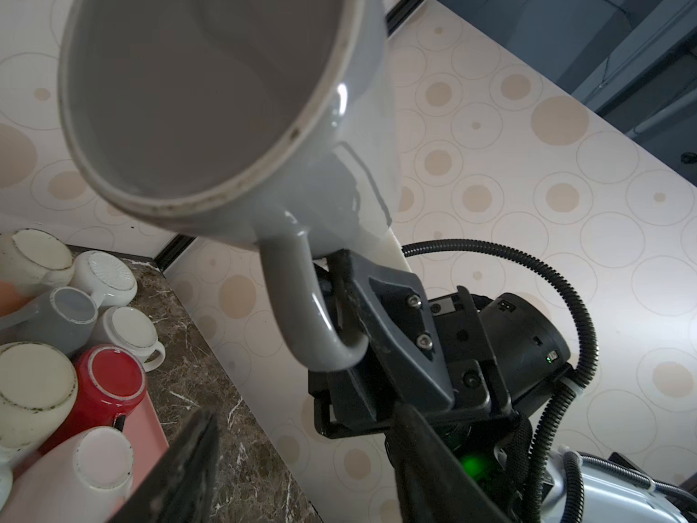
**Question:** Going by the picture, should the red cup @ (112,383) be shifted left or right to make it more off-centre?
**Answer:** left

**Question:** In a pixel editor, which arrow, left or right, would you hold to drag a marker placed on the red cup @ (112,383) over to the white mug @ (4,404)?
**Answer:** left

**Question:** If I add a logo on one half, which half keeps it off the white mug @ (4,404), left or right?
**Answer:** right

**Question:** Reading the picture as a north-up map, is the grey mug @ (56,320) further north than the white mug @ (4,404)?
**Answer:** yes

